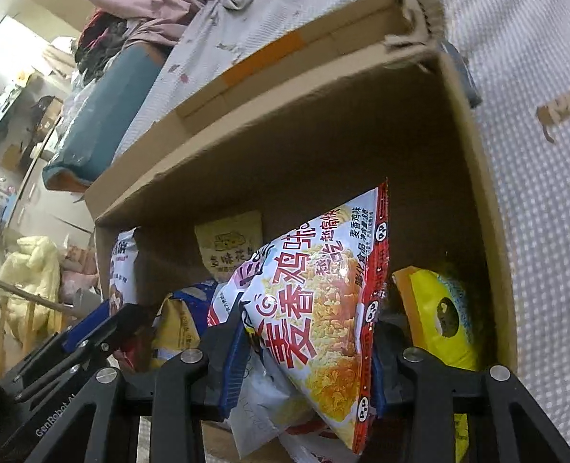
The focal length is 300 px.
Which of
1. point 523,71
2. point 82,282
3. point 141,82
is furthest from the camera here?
point 82,282

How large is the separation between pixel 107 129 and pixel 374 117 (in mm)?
541

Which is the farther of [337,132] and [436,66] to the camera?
[337,132]

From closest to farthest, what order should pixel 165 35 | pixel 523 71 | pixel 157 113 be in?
pixel 523 71 < pixel 157 113 < pixel 165 35

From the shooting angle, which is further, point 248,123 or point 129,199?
point 129,199

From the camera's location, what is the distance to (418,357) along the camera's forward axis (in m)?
0.072

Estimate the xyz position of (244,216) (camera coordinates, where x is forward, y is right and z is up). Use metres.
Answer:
(0.243, -0.034, 0.013)

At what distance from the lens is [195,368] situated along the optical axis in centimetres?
7.3

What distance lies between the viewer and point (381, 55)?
0.297 feet

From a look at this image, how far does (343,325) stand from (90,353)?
0.140 metres

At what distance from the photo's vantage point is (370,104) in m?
0.112

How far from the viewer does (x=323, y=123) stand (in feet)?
0.416

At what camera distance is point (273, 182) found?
206mm

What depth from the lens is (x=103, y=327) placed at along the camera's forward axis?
15.1 cm

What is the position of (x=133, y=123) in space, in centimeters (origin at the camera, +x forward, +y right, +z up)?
(50.9, -30.9, 21.5)

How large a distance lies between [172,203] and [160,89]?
461mm

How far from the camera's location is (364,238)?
100 mm

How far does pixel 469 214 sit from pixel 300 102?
119 millimetres

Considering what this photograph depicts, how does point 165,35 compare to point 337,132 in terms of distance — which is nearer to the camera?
point 337,132

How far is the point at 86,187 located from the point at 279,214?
412 millimetres

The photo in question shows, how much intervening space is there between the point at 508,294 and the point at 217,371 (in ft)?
0.292

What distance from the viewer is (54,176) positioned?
38.6 centimetres

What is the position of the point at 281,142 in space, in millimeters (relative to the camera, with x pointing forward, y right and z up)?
(141, -2, 44)
